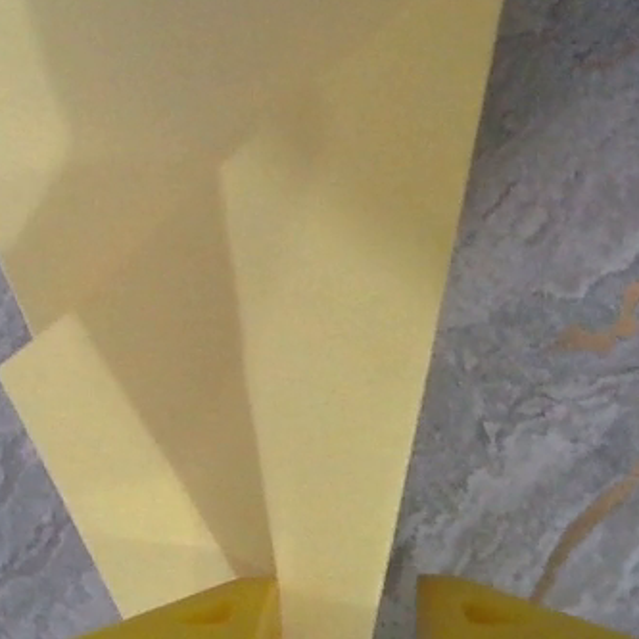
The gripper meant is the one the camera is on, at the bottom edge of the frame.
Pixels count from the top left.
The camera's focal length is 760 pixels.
> Is the gripper going to be short of the paper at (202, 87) even after moving 4.2 inches in the direction it points?
Options: No | Yes
No
> How far should the fingers shift up or down, in the wrist frame, to be in line with the paper?
Options: 2 inches down | 2 inches up
2 inches up
> Need to know: does aligning with the paper require a leftward move of the jaws?
Options: Yes | No
Yes
